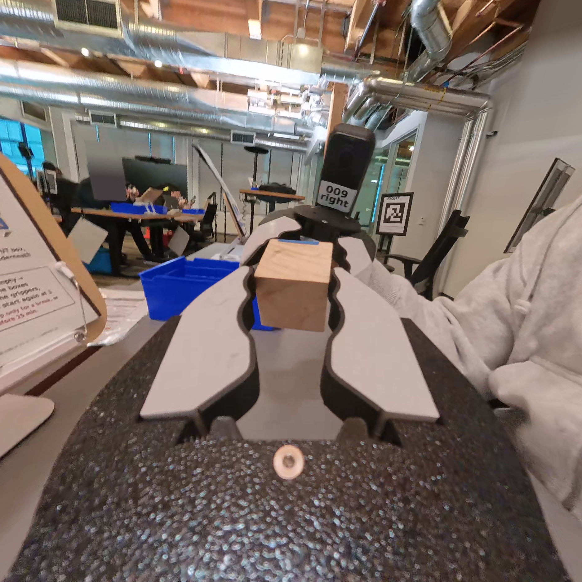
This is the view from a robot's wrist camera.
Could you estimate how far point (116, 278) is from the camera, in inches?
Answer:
Roughly 117.6 inches from the viewpoint.
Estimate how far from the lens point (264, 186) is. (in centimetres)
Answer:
286.8 centimetres from the camera.
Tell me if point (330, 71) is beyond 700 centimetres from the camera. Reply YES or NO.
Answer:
NO.
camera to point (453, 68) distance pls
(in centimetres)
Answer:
That's 322.4 centimetres.
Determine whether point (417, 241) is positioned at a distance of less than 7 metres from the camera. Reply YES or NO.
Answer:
YES.
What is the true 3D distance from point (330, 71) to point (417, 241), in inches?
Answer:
That's roughly 103.0 inches.
